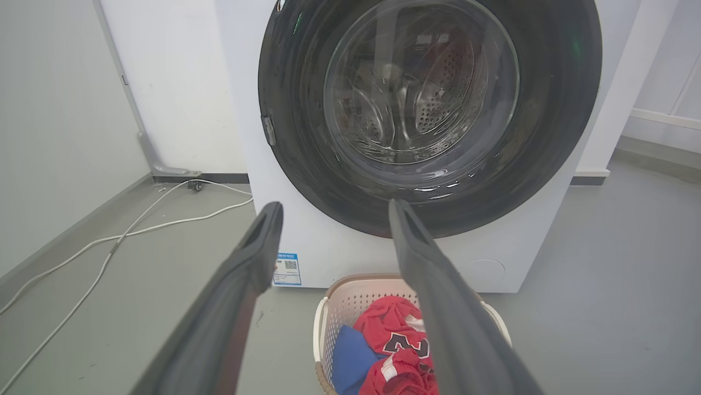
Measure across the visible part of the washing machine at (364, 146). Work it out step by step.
Physical size ≈ 59.4 cm
Edge pixels: (244, 146), (583, 146)
Apparent size = 583 − 244 = 339 px
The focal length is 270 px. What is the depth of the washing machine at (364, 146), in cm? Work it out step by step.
Distance = focal length × physical size ÷ apparent size = 270 × 59.4 ÷ 339 = 47.3 cm
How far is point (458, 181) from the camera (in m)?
0.475
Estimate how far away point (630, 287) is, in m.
0.670
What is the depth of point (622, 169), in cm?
124.3
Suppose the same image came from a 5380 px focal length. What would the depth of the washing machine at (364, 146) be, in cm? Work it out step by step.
Distance = focal length × physical size ÷ apparent size = 5380 × 59.4 ÷ 339 = 942.7 cm
